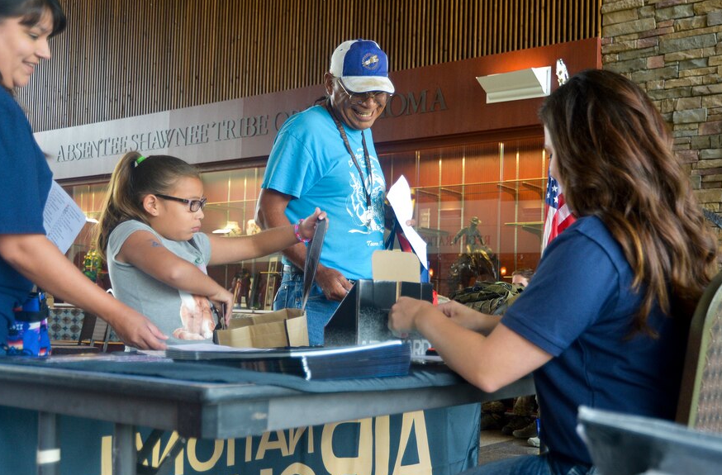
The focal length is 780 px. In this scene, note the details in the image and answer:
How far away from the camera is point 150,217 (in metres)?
2.49

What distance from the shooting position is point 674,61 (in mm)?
5701

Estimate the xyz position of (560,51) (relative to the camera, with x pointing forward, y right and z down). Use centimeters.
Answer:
(616, 159, -148)

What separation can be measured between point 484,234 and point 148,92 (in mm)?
4957

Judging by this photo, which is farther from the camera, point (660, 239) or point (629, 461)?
point (660, 239)

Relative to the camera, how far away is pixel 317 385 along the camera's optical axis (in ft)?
3.65

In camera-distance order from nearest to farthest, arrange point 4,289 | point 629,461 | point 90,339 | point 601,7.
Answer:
point 629,461 → point 4,289 → point 601,7 → point 90,339

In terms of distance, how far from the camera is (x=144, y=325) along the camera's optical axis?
155 centimetres

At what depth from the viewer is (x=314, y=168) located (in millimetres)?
2656

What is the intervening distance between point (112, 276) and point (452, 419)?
1179 millimetres

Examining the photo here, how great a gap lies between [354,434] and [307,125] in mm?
1049

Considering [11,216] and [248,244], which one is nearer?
[11,216]

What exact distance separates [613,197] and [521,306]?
0.28m

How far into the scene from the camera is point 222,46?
8.80 metres

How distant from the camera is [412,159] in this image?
7294mm

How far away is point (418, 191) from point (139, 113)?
421cm

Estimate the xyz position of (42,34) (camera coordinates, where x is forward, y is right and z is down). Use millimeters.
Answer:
(1639, -666, -425)

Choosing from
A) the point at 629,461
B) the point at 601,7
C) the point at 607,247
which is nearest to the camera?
the point at 629,461

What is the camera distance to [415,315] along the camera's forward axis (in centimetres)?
153

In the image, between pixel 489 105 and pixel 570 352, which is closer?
pixel 570 352

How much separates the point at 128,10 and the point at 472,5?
4.97 metres

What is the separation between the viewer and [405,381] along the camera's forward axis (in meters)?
1.31

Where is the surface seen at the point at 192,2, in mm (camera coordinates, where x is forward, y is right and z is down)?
(9137, -1977, -2748)
